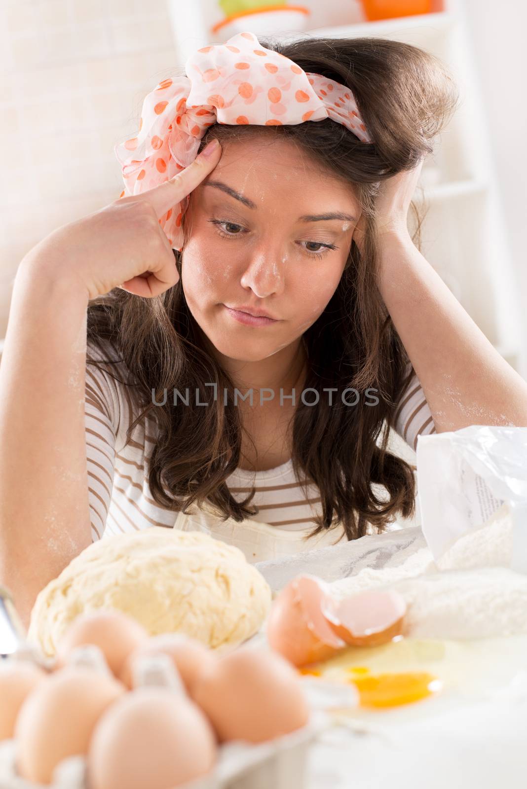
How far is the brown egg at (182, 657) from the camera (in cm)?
30.2
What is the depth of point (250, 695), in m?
0.278
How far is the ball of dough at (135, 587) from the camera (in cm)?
47.6
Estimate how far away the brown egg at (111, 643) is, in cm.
33.2
